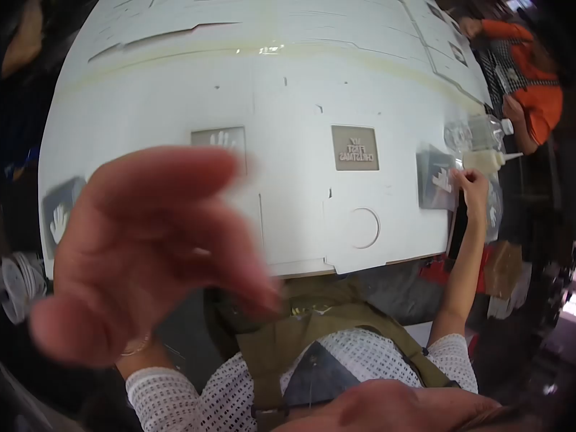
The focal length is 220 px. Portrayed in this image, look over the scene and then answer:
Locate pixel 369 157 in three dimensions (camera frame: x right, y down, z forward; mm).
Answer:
(142, -103, 360)

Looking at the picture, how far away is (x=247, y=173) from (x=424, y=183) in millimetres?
335

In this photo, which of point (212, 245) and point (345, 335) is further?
point (345, 335)

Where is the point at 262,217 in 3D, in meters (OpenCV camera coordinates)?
(-0.038, 0.002, 0.327)

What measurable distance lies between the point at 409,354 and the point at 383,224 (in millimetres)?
226

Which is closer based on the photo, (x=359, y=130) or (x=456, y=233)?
(x=359, y=130)

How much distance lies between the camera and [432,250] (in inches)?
15.79

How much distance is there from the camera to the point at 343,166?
349mm

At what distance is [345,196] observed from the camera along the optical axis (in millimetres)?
354

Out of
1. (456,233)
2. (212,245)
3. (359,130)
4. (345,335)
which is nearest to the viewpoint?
(212,245)

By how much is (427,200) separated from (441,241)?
0.366 ft

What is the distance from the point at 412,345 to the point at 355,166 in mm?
295

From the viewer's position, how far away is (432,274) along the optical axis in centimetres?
122.3

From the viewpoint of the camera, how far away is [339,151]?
0.347 m

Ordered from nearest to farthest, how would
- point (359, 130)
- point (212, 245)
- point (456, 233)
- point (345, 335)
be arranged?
point (212, 245)
point (345, 335)
point (359, 130)
point (456, 233)

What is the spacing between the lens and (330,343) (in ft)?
0.878

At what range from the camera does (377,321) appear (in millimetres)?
316

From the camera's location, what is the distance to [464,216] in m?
0.369

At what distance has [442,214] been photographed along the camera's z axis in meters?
0.410

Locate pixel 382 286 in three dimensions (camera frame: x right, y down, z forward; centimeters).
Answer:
(59.2, 42.9, 124.1)

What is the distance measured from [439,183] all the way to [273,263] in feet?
1.186

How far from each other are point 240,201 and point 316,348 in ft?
0.769
